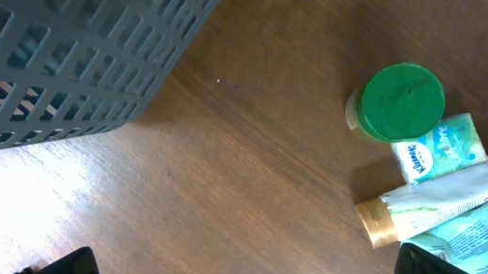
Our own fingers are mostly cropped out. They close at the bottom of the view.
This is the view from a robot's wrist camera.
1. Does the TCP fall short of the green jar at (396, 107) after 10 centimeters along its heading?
yep
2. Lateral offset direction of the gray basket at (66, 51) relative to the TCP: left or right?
Pretty sure it's left.
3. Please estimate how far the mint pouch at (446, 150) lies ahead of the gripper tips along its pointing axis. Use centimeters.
Estimated 19.9 centimeters.
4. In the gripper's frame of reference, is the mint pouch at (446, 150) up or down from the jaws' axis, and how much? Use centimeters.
The up/down offset of the mint pouch at (446, 150) from the tool axis, in the gripper's frame, is 5.4 centimeters down.
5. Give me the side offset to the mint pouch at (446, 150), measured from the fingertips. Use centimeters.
Probably 19.4 centimeters right.
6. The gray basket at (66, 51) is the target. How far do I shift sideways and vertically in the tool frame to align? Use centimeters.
The gripper should go 11.3 centimeters left and 4.8 centimeters up.
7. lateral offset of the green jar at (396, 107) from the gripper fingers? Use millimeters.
Probably 122 millimeters right.
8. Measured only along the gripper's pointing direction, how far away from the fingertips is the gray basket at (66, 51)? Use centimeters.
12.4 centimeters from the fingertips.
